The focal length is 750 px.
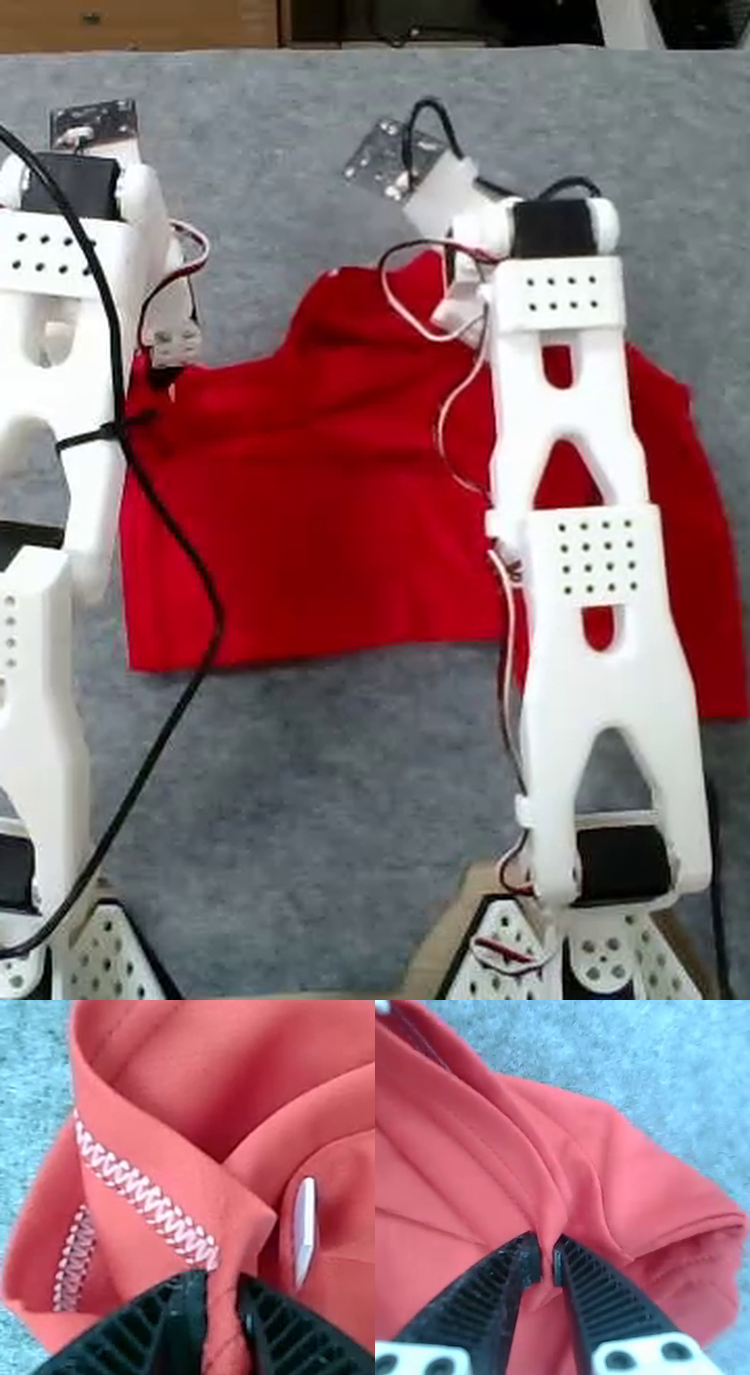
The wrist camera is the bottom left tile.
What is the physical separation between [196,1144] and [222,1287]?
0.039m

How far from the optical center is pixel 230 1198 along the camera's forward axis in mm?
138

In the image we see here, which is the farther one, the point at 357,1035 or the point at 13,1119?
the point at 13,1119

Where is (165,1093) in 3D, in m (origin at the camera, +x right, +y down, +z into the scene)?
(-0.005, -0.020, 0.155)

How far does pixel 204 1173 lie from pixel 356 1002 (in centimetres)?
4.8

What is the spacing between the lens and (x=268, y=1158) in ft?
0.502

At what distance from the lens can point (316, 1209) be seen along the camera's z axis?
15.9 centimetres

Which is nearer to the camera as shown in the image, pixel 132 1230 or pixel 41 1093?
pixel 132 1230

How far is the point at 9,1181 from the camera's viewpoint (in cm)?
18.1

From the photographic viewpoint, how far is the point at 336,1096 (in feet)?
0.487

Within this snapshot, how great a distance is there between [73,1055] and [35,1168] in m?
0.040

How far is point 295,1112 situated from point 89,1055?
1.70 inches

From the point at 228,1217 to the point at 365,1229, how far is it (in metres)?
0.042

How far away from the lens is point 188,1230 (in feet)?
0.466

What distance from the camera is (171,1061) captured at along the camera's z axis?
0.503 feet

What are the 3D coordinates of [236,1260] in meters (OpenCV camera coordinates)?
(0.009, 0.013, 0.135)

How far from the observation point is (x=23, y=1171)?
0.180 m

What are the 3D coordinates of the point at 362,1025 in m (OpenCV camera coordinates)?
(0.036, -0.033, 0.149)

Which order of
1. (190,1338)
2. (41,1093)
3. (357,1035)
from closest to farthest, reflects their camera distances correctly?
(190,1338) → (357,1035) → (41,1093)

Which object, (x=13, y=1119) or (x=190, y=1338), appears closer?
(x=190, y=1338)

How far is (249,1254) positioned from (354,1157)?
0.114 ft

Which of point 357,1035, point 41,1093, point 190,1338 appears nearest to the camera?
point 190,1338

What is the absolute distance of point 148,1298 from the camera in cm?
12.3
